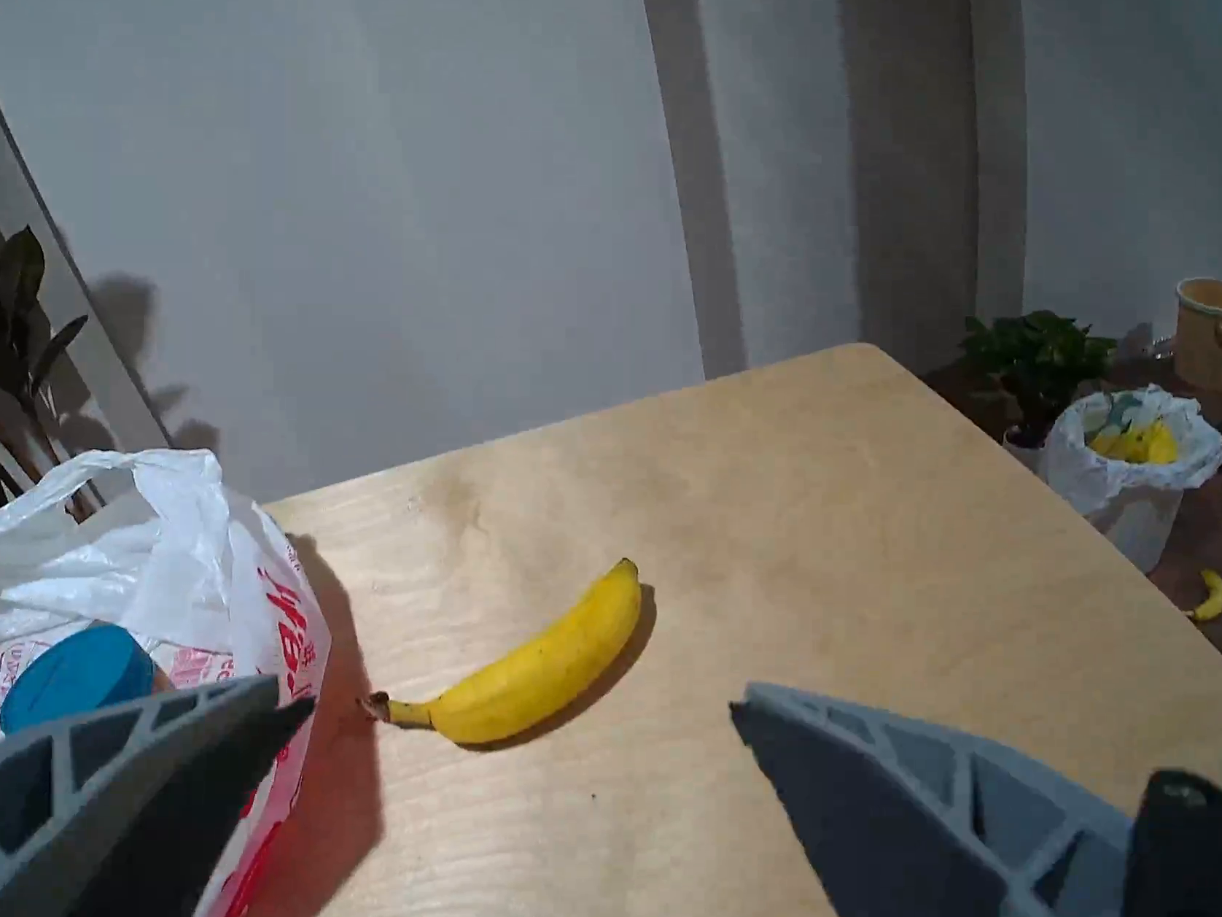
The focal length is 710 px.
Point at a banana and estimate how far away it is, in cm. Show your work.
Position in the image: (553, 668)
Edges: (422, 727), (640, 608)
Size in the image = sqrt((640 - 422)^2 + (727 - 608)^2) = 248 px
Real size: about 12.1 cm
Distance from the camera = focal length * real size / size in the image = 710 * 12.1 / 248 = 34.6 cm
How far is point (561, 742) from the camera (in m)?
0.329
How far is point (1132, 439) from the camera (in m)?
1.099
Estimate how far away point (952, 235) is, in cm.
163.9
